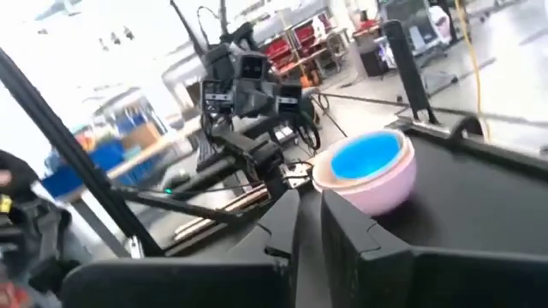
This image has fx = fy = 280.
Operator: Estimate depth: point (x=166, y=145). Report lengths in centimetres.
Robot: The z-distance from the camera to point (x=166, y=145) is 231.9 cm.
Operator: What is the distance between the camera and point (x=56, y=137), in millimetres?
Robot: Point (x=56, y=137) lies at roughly 587 mm from the camera.
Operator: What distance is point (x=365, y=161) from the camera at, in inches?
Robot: The camera sees point (x=365, y=161) at a depth of 21.3 in.
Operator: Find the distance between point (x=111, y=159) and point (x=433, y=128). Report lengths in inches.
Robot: A string stretched from point (x=111, y=159) to point (x=433, y=128) would measure 87.0 in.
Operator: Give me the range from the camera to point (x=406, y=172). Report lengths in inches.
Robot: Seen from the camera, point (x=406, y=172) lies at a depth of 17.0 in.
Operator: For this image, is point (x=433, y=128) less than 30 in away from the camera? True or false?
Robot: True.
